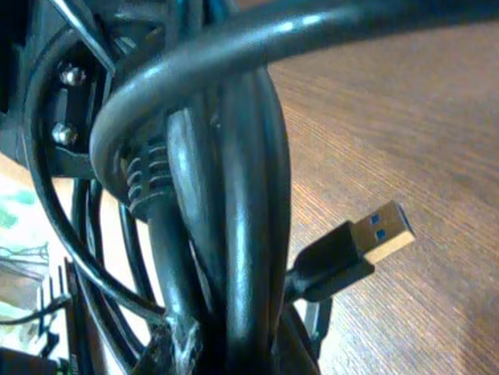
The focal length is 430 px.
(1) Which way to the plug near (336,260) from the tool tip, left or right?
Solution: right
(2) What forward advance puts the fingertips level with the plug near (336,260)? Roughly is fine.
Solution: 3 centimeters
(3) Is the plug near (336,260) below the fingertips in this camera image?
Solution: no
